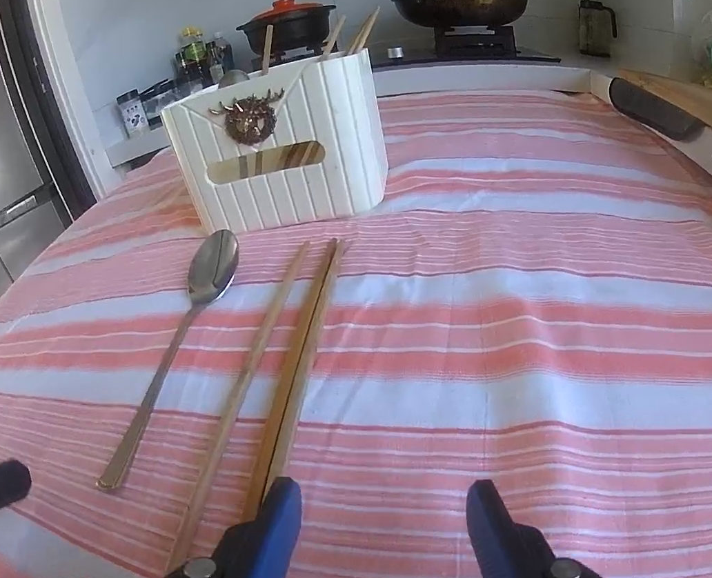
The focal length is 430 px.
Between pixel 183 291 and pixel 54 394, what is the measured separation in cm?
12.3

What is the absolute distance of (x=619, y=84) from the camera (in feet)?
1.641

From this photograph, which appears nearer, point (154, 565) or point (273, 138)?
point (154, 565)

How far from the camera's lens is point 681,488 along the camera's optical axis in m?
0.111

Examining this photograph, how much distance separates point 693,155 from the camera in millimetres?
336

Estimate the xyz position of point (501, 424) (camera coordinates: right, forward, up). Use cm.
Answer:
(5.8, 15.6, -5.3)

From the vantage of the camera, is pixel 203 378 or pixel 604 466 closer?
pixel 604 466

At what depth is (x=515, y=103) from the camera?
0.594 m

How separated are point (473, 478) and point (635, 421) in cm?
7.5

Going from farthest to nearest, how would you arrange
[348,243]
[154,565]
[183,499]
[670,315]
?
1. [348,243]
2. [670,315]
3. [183,499]
4. [154,565]

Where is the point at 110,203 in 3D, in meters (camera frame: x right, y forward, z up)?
(-0.389, 0.589, 0.155)

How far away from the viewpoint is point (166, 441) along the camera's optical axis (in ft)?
0.597

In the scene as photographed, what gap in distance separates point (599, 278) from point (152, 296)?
12.16 inches

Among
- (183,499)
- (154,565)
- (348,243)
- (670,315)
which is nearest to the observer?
(154,565)

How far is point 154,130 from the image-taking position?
832mm

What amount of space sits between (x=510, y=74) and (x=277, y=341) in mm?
690

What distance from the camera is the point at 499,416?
159 millimetres

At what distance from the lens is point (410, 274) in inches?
9.96

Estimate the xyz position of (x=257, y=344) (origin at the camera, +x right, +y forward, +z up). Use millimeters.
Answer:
(-52, 219, -28)

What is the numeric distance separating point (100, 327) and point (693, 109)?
60.4cm

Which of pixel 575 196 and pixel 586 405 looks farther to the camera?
pixel 575 196

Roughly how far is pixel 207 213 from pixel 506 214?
0.782 feet

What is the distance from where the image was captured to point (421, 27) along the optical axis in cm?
111.6
